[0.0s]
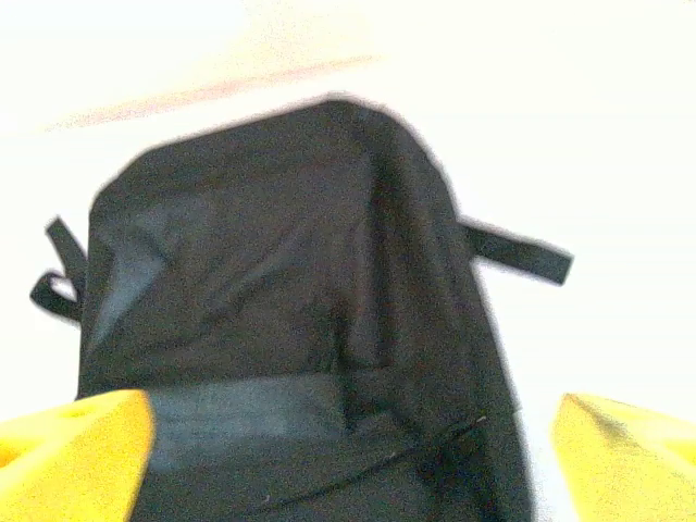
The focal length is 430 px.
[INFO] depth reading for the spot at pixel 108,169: 49 cm
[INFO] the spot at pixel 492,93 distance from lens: 36 cm
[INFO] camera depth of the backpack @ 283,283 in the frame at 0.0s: 29 cm
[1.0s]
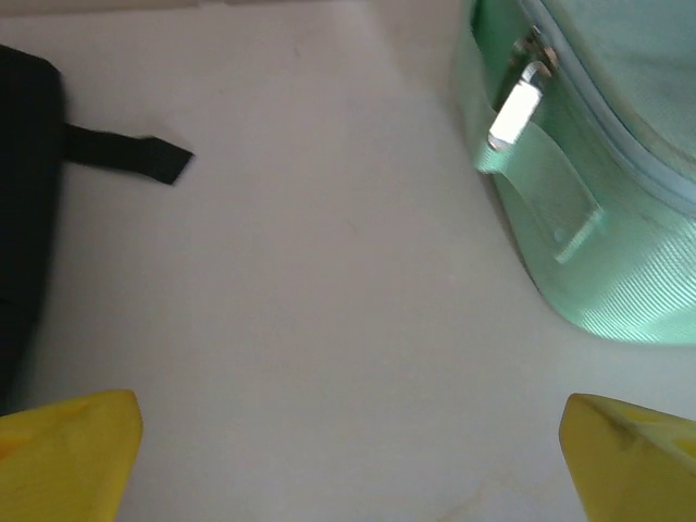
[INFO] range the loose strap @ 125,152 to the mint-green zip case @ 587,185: 24 cm
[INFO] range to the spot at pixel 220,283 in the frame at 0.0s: 30 cm
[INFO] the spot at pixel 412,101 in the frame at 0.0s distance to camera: 39 cm
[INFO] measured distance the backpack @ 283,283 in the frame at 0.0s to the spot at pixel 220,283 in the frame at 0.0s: 5 cm
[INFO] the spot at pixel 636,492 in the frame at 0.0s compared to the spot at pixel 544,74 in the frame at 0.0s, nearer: the spot at pixel 636,492 in the frame at 0.0s
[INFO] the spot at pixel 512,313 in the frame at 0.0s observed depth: 30 cm
